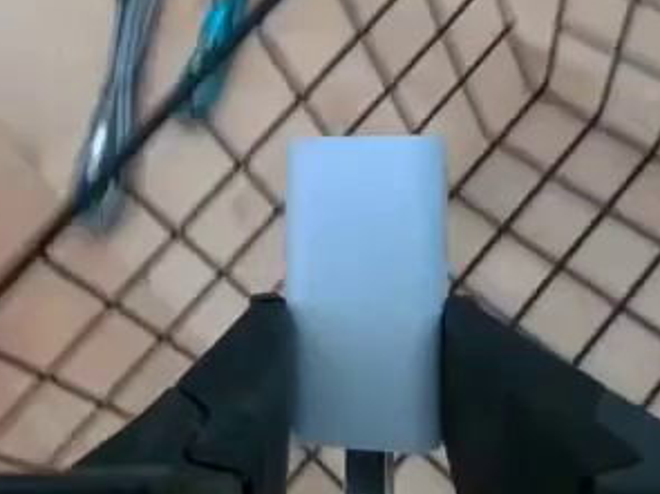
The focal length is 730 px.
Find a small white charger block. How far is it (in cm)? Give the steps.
Location: (368, 278)
Opposite edges: (366, 137), (366, 450)
Size in the image = 450 - 137 = 313 px
Actual size: about 4.4 cm
Distance = focal length * actual size / size in the image = 730 * 4.4 / 313 = 10.3 cm
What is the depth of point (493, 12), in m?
0.324
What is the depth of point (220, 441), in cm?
6.4
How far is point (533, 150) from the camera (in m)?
0.291
